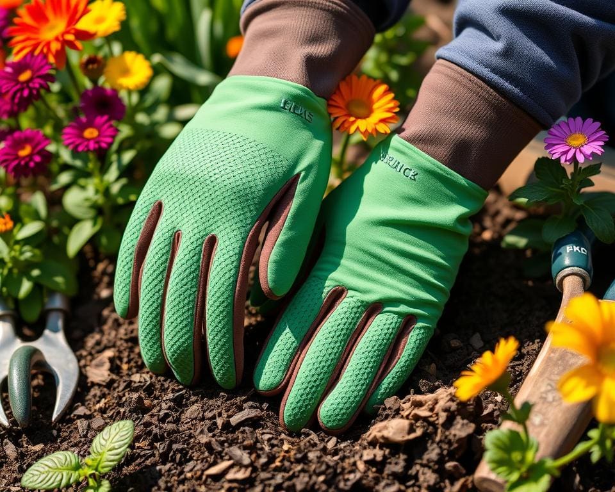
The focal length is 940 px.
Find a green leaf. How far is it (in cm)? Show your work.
Pixel: (186, 69)
Endpoints: (152, 54), (217, 83)
Size in pixels = √((217 - 152)² + (83 - 54)²) = 71 px
Physical size ≈ 6.0 cm
Distance = focal length · physical size / size in pixels = 940 · 6.0 / 71 = 79.4 cm
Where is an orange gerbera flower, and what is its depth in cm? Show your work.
Pixel: (363, 106)
Endpoints: (328, 100), (396, 112)
Size in pixels = √((396 - 328)² + (112 - 100)²) = 69 px
Physical size ≈ 4.9 cm
Distance = focal length · physical size / size in pixels = 940 · 4.9 / 69 = 66.8 cm
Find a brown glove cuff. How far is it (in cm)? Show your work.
Pixel: (467, 125)
Endpoints: (418, 93), (516, 154)
Size in pixels = √((516 - 418)² + (154 - 93)²) = 115 px
Physical size ≈ 7.8 cm
Distance = focal length · physical size / size in pixels = 940 · 7.8 / 115 = 63.8 cm
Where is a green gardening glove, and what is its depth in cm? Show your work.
Pixel: (222, 221)
Endpoints: (155, 370), (286, 83)
Size in pixels = √((286 - 155)² + (370 - 83)²) = 315 px
Physical size ≈ 20.9 cm
Distance = focal length · physical size / size in pixels = 940 · 20.9 / 315 = 62.4 cm
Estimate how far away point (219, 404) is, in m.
0.622
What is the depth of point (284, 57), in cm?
66.1
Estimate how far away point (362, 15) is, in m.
0.688
